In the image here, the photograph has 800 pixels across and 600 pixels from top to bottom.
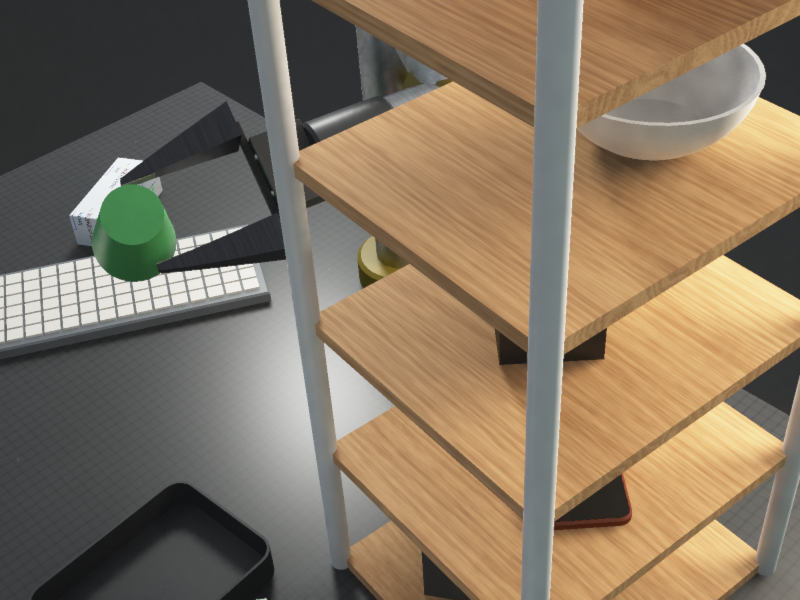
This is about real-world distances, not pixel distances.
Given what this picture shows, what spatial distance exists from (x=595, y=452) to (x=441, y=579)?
0.883ft

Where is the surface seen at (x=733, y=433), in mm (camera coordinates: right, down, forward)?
(250, 100, 853)

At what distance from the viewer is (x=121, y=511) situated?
1.01 meters

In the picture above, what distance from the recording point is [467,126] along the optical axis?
0.71 m

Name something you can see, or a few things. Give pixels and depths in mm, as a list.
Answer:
- keyboard (114, 304): 1206 mm

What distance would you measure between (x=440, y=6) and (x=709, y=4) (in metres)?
0.13

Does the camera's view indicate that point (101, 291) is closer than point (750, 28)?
No

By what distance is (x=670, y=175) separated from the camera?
65.8cm

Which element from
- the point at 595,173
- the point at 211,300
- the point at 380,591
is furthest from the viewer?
the point at 211,300

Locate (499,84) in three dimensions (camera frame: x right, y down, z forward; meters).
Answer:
(0.043, -0.093, 0.490)

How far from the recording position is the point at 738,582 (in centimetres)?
90.7

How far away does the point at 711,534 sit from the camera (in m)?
0.94

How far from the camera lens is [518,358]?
729 mm

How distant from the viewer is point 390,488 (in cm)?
83.0

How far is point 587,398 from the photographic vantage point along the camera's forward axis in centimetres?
70.7

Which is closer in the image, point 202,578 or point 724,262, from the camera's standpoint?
point 724,262

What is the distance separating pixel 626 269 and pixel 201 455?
0.57 meters

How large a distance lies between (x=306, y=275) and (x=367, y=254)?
0.47 metres
